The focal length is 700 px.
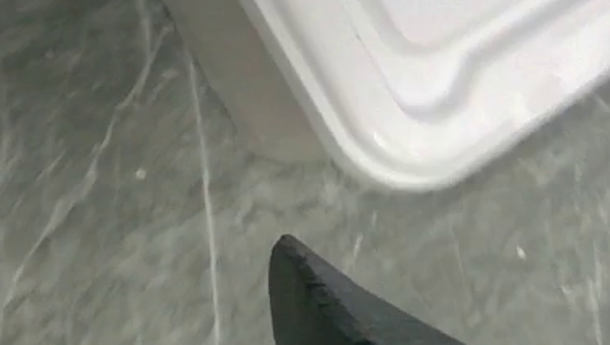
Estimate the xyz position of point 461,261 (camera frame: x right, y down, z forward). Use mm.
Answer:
(83, 49, 413)

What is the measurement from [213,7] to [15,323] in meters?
0.17

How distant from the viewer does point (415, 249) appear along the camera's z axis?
0.40 metres

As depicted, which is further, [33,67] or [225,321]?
[225,321]

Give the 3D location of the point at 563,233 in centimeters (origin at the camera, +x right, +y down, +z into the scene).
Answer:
(14.4, 3.5, 44.2)

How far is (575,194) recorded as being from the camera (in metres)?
0.45

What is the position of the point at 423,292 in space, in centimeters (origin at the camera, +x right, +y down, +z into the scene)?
(6.1, 6.5, 40.2)

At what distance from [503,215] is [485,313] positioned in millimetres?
56

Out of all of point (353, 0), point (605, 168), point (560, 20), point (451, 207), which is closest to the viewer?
point (353, 0)

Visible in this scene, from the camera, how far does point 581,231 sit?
0.45m

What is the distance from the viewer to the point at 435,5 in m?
0.23

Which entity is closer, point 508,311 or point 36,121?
point 36,121

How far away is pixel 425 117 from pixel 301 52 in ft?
0.14

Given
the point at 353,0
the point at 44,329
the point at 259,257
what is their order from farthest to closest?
the point at 259,257
the point at 44,329
the point at 353,0

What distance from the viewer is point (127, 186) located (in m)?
0.34

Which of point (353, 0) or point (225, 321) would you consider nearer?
point (353, 0)

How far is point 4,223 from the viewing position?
0.32 meters

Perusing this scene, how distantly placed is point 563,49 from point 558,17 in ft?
0.04

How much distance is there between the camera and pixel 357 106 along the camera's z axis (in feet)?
0.73

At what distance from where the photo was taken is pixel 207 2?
29.8 cm

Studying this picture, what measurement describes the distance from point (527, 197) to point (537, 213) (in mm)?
11

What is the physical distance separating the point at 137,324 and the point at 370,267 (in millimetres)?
129

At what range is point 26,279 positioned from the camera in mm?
318
